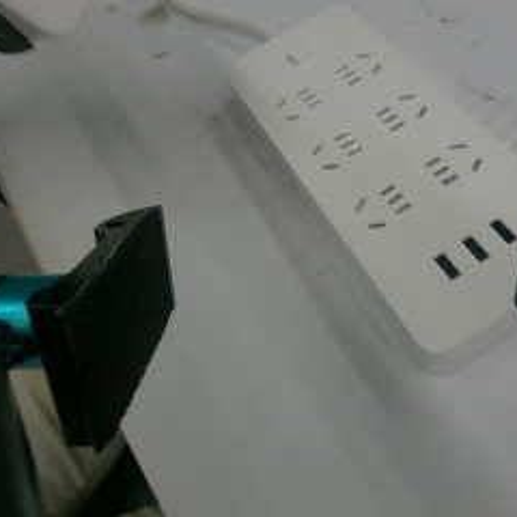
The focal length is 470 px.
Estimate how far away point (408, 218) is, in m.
0.207
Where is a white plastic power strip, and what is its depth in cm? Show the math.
Position in the image: (421, 188)
Edges: (331, 224), (476, 123)
Apparent size = sqrt((476 - 331)^2 + (224 - 123)^2) = 177 px
True size: about 8.5 cm
Depth = focal length * true size / apparent size = 470 * 8.5 / 177 = 22.6 cm
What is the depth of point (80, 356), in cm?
7.4
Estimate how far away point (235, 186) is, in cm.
27.8
